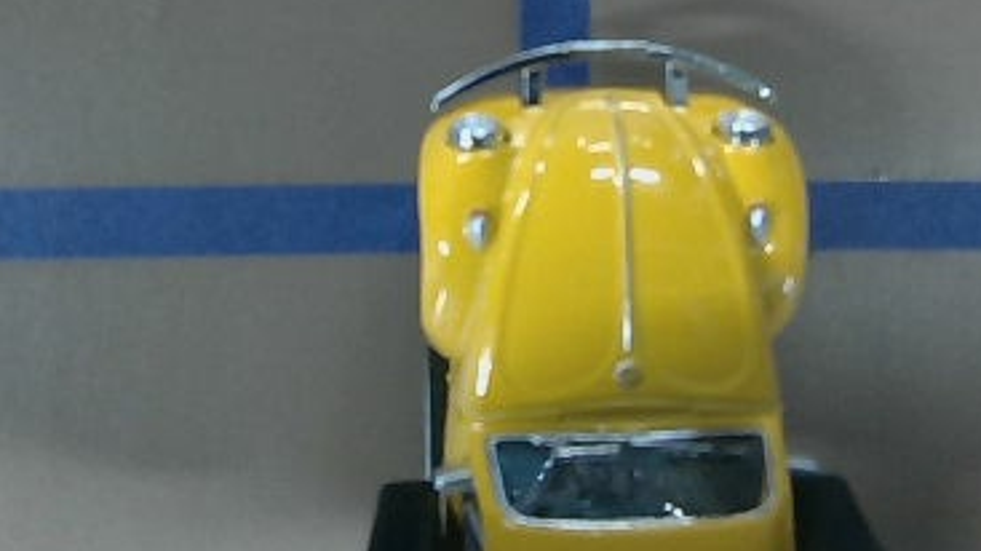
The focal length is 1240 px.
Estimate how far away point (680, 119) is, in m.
0.15
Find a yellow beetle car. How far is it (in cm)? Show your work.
Position in the image: (616, 231)
Endpoints: (445, 397), (779, 397)
Apparent size = 779 - 445 = 334 px
Actual size ≈ 3.9 cm
Distance from the camera = focal length · actual size / apparent size = 1240 · 3.9 / 334 = 14.5 cm
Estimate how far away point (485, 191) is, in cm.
14.8
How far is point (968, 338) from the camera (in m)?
0.18
